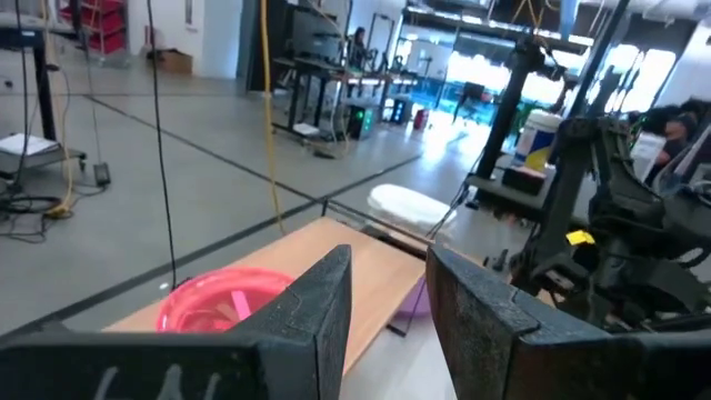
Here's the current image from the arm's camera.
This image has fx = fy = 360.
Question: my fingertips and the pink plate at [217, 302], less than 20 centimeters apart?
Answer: No.

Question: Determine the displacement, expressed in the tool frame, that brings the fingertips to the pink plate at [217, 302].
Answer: 15.5 centimeters to the left, 16.5 centimeters down, 21.3 centimeters forward.

